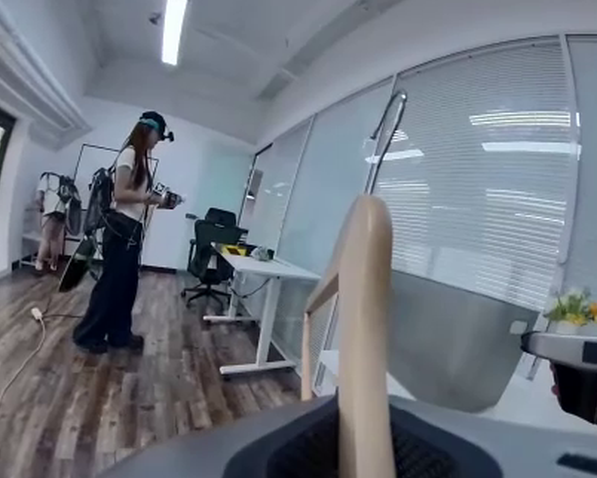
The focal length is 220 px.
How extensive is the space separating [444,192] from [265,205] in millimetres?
2364

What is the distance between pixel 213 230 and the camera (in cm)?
250.7

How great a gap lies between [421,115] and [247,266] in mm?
1397

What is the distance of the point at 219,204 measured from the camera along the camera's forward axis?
4028mm

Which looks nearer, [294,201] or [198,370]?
[198,370]

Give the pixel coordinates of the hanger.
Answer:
(364, 343)

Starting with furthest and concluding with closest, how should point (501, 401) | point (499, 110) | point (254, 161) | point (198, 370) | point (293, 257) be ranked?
point (254, 161) → point (293, 257) → point (198, 370) → point (499, 110) → point (501, 401)

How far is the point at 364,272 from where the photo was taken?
0.089 m

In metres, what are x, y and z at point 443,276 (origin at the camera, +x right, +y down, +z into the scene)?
(0.630, 0.149, 0.842)

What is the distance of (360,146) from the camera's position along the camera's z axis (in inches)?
63.09

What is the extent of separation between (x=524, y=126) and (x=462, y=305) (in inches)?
39.69

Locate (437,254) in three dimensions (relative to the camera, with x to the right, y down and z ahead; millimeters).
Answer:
(625, 51, 895)

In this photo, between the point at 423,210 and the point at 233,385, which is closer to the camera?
the point at 423,210

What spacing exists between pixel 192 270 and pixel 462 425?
2903mm

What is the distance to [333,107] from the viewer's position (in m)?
2.170

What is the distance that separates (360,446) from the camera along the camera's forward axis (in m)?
0.053

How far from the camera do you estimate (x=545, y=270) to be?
48.5 centimetres

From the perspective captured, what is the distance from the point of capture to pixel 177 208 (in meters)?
3.678
